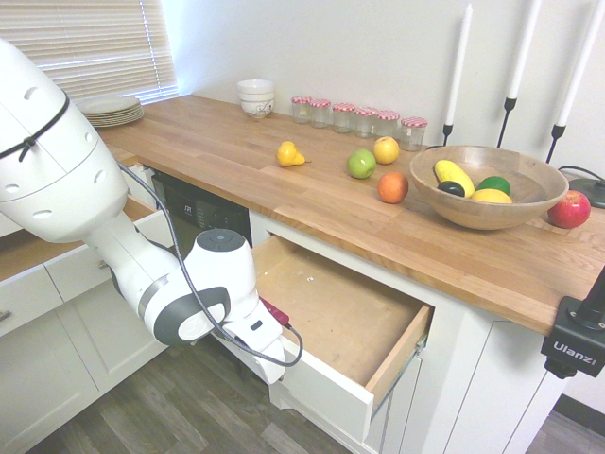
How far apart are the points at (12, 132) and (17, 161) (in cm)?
2.2
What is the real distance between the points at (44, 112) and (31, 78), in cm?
2.6
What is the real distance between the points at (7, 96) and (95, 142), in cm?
7.2
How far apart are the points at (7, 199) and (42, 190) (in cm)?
2.8
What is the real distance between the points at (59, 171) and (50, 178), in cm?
0.8
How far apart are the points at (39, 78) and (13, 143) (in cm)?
5.6
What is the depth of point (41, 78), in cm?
28.9
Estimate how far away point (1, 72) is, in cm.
26.2
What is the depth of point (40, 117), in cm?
28.2
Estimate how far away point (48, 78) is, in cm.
29.9
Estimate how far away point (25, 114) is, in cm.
27.4
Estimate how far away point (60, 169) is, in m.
0.300
